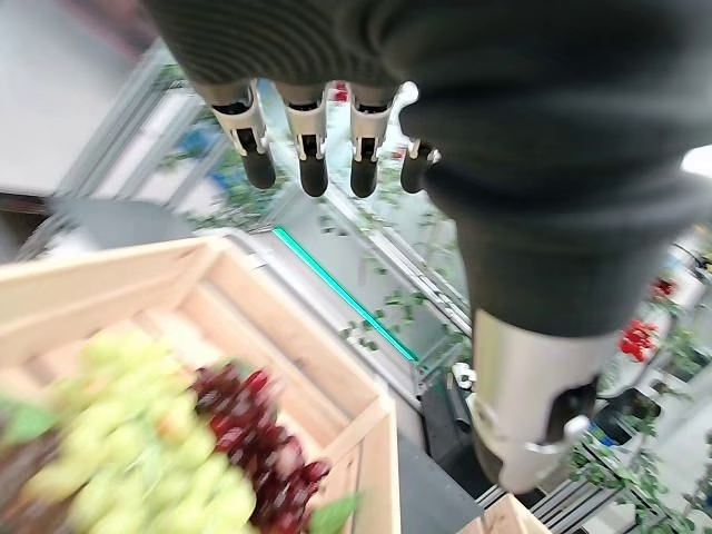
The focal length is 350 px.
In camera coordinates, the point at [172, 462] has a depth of 22.4 cm.
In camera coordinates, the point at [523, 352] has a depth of 7.7 cm.
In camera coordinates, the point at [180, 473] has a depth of 22.2 cm.
